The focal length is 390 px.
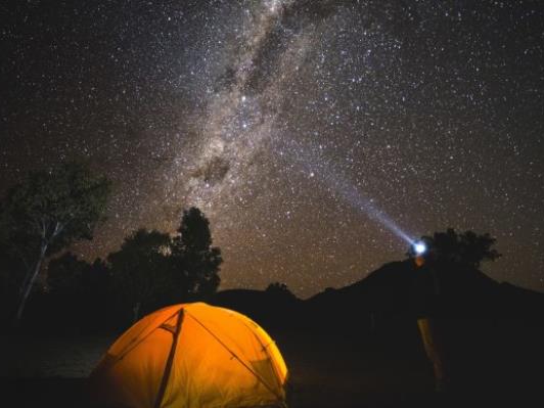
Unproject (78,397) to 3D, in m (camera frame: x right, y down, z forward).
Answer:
(-3.54, 3.54, 7.16)

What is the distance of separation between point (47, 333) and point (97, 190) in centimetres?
790

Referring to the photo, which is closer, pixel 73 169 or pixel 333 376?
pixel 333 376

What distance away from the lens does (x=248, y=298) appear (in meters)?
74.0

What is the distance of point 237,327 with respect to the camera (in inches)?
304

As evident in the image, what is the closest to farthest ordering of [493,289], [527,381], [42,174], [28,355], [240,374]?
[240,374], [527,381], [28,355], [42,174], [493,289]

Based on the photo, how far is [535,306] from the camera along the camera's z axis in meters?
40.5

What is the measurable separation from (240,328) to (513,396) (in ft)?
17.8

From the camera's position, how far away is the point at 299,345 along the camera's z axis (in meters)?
18.8

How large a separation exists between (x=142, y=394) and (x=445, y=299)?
5.57m

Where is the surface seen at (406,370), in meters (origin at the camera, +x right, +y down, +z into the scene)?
(4.03, 4.99, 11.42)

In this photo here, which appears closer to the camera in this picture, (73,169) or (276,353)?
(276,353)

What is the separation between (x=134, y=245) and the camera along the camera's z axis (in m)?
31.2

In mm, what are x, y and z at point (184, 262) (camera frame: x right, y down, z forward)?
(-7636, 5119, 33999)

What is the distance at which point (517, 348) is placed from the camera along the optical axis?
12056 mm

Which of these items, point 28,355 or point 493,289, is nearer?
point 28,355

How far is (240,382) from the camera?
6821 mm

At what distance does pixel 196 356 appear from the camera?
687cm

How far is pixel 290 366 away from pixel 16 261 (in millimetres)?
23008

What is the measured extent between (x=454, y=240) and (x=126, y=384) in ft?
177

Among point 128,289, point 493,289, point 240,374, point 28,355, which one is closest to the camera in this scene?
point 240,374

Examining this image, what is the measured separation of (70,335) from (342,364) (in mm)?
15145

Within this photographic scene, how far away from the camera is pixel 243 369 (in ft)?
22.9
